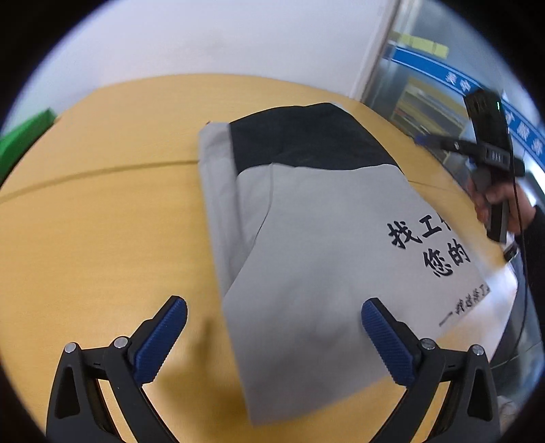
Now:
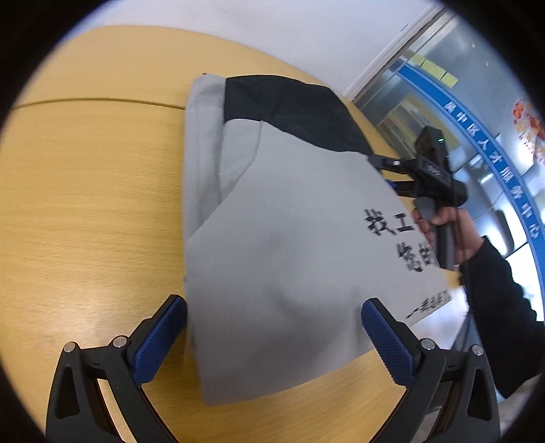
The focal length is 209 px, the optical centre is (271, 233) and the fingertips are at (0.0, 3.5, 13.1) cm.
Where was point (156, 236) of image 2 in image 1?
[196, 293]
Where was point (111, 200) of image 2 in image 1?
[150, 266]
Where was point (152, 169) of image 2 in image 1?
[180, 231]
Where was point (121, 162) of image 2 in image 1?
[150, 229]
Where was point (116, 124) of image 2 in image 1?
[137, 191]
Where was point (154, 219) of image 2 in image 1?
[192, 277]
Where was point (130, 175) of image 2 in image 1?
[162, 240]
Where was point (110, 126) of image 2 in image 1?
[132, 194]
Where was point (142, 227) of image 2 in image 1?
[182, 287]
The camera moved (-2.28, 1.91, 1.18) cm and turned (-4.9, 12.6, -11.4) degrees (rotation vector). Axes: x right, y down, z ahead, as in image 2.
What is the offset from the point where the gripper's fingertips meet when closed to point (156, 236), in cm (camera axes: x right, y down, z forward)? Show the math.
Same point in image 1: (196, 293)
Lens distortion: too large to triangulate
Depth by eye ≈ 14.6 cm
Right of the camera ≈ -9.0 cm
Down from the camera ≈ 0.3 cm
From the fingertips = (right, down, depth) - fingertips = (-9.0, 0.3, 14.6) - (0.0, 3.5, 13.1) = (-9.0, -3.2, 1.5) cm
If I closed now, would that point be between the fingertips? no
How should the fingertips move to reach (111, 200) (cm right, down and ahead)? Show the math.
Same point in image 1: (150, 266)
Lens distortion: too large to triangulate
Depth by eye ≈ 13.8 cm
Right of the camera ≈ -13.6 cm
Down from the camera ≈ -2.8 cm
From the fingertips = (right, down, depth) - fingertips = (-13.6, -2.8, 13.8) - (0.0, 3.5, 13.1) = (-13.6, -6.3, 0.7) cm
If I closed now, would that point be between the fingertips? no
